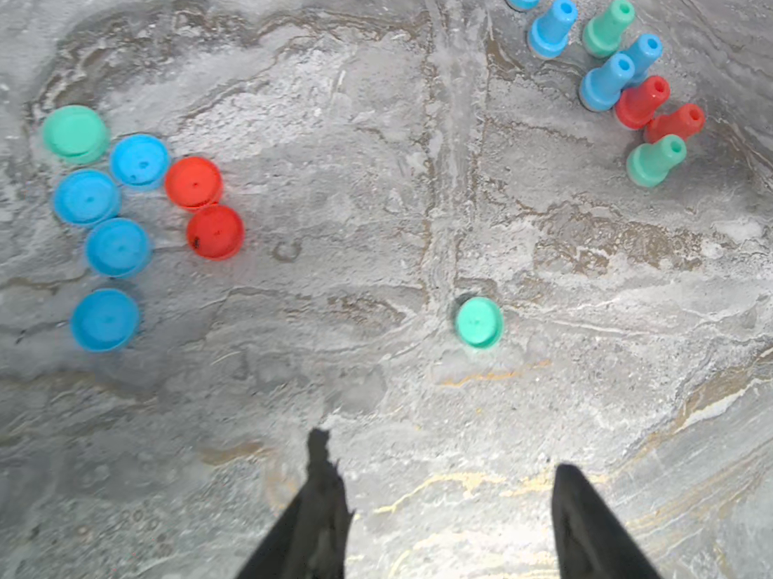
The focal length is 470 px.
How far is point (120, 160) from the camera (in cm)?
23.3
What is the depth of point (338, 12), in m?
0.291
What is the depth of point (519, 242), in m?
0.280
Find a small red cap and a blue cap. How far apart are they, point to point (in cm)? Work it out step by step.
Small red cap: pixel (217, 225), depth: about 23.3 cm
Blue cap: pixel (105, 318), depth: about 21.4 cm
Offset in the image plane: about 5.7 cm
Depth offset = 23.3 - 21.4 = 1.9 cm
Distance = sqrt(offset in the image plane^2 + depth offset^2) = sqrt(5.7^2 + 1.9^2) = 6.0 cm
